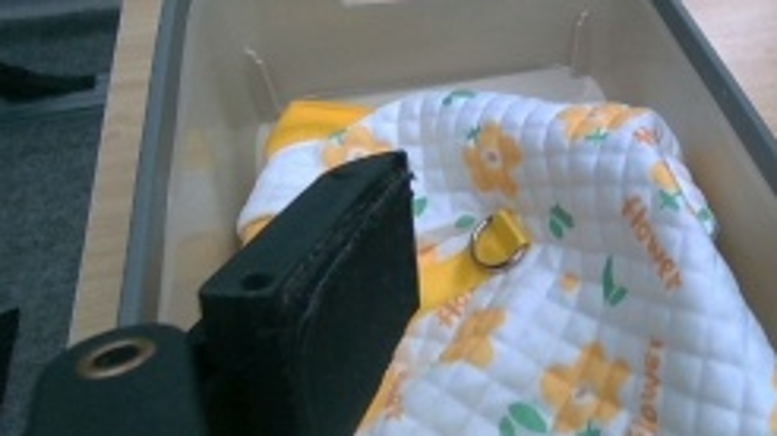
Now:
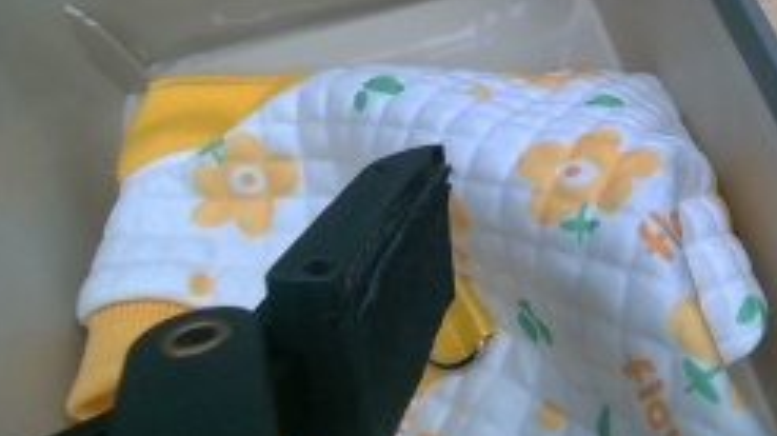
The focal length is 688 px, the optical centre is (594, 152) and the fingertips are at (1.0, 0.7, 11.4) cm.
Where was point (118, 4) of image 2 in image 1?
[279, 53]
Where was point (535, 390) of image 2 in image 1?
[559, 270]
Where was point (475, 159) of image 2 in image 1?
[527, 118]
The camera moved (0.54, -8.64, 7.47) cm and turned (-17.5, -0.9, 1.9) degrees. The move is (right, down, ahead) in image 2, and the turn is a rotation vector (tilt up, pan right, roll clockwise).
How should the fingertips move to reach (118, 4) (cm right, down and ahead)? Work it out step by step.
Same point in image 1: (279, 53)
Lens distortion: small
Without the rotation = (279, 53) rotated by (17.5, 0.9, -1.9) degrees = (256, -165)
Shift in y = -165 - 4 = -169 px
Pixels from centre = -165 - 152 = -317 px
Depth = (focal length * move down - pixels from centre * move ahead) / shift = (688 * (-8.64) - (-317) * 7.47) / (-169) = (-5944.32 - (-2367.99)) / (-169) = -3576.33 / (-169) = 21.2 cm
Right of the camera: about -14.9 cm
Down from the camera: about -4.6 cm
From the fingertips = (right, down, depth) - fingertips = (-14.9, -4.6, 21.2) - (1.0, 0.7, 11.4) = (-15.9, -5.3, 9.8) cm
Would closing now pinch that exact spot? no
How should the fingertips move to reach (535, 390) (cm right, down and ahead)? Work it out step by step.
Same point in image 1: (559, 270)
Lens distortion: small
Without the rotation = (559, 270) rotated by (17.5, 0.9, -1.9) degrees = (570, 59)
Shift in y = 59 - 390 = -331 px
Pixels from centre = 59 - 152 = -93 px
Depth = (focal length * move down - pixels from centre * move ahead) / shift = (688 * (-8.64) - (-93) * 7.47) / (-331) = (-5944.32 - (-694.71)) / (-331) = -5249.61 / (-331) = 15.9 cm
Right of the camera = (x - centre x) * depth / focal length = (535 - 594) * 15.9 / 688 = -1.4 cm
Down from the camera = (y - centre y) * depth / focal length = (390 - 152) * 15.9 / 688 = 5.5 cm
From the fingertips = (right, down, depth) - fingertips = (-1.4, 5.5, 15.9) - (1.0, 0.7, 11.4) = (-2.4, 4.8, 4.5) cm
Would closing now pinch that exact spot? no
